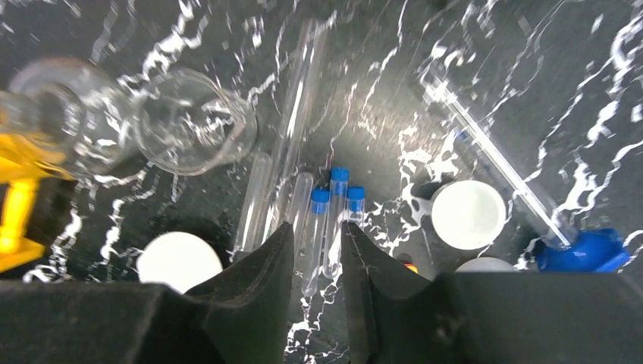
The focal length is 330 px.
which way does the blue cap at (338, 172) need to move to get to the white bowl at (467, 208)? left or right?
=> Right
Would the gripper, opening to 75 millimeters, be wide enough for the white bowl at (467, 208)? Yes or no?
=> Yes
